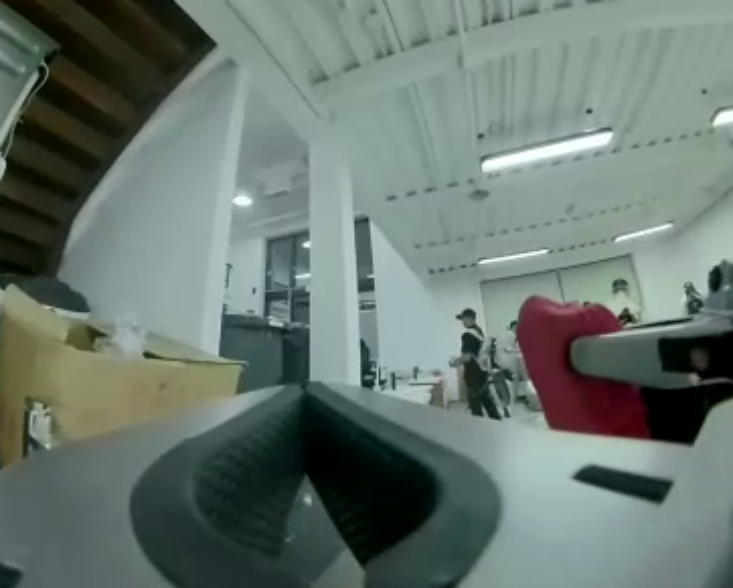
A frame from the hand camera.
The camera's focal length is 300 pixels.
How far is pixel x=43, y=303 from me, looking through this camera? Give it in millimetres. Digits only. 843
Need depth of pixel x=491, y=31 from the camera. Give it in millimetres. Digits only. 1418
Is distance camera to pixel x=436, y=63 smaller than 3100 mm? Yes.
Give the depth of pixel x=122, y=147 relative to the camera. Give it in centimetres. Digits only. 131.2
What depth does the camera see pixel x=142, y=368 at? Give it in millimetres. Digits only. 553
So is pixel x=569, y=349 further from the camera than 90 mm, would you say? Yes.
